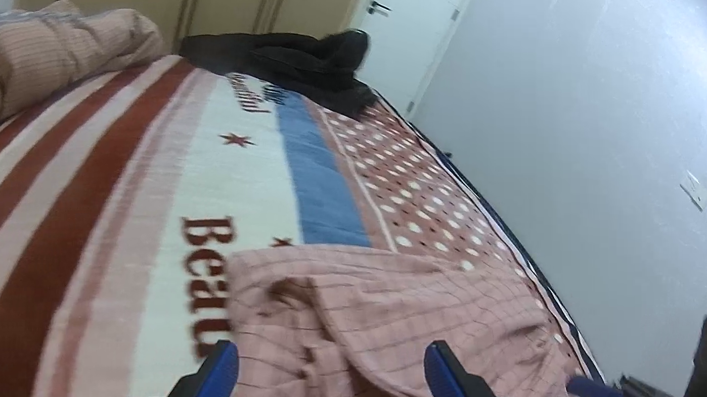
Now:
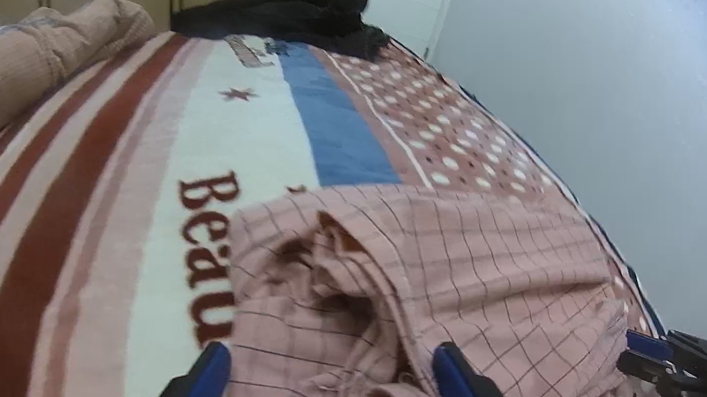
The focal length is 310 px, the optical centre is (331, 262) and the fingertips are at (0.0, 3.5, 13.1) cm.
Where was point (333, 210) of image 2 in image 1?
[314, 262]
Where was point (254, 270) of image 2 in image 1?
[251, 303]
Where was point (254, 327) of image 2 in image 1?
[249, 347]
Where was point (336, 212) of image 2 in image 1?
[316, 264]
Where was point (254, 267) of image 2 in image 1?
[251, 301]
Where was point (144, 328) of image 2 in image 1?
[151, 340]
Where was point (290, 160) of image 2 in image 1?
[278, 213]
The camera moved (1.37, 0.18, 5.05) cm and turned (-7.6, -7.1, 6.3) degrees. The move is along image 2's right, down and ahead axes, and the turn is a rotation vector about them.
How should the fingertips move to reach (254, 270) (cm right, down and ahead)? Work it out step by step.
Match in image 1: (251, 303)
Lens distortion: small
Corrected for the turn = (251, 303) rotated by (7.6, 7.1, -6.3) degrees = (294, 267)
Shift in x = 294 - 254 = 40 px
Pixels from centre = 294 - 331 = -37 px
Depth = (focal length * move right - pixels from centre * move ahead) / shift = (310 * 1.37 - (-37) * 5.05) / 40 = (424.7 - (-186.85)) / 40 = 611.55 / 40 = 15.3 cm
Right of the camera = (x - centre x) * depth / focal length = (254 - 331) * 15.3 / 310 = -3.8 cm
Down from the camera = (y - centre y) * depth / focal length = (270 - 262) * 15.3 / 310 = 0.4 cm
Offset = (right, down, depth) - fingertips = (-3.8, 0.4, 15.3) - (0.0, 3.5, 13.1) = (-3.8, -3.1, 2.2) cm
Between the fingers? no
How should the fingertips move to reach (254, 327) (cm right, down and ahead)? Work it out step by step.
Match in image 1: (249, 347)
Lens distortion: small
Corrected for the turn = (249, 347) rotated by (7.6, 7.1, -6.3) degrees = (298, 309)
Shift in x = 298 - 254 = 44 px
Pixels from centre = 298 - 331 = -33 px
Depth = (focal length * move right - pixels from centre * move ahead) / shift = (310 * 1.37 - (-33) * 5.05) / 44 = (424.7 - (-166.65)) / 44 = 591.35 / 44 = 13.4 cm
Right of the camera: about -3.5 cm
Down from the camera: about 2.9 cm
Offset = (right, down, depth) - fingertips = (-3.5, 2.9, 13.4) - (0.0, 3.5, 13.1) = (-3.5, -0.6, 0.3) cm
Between the fingers? maybe
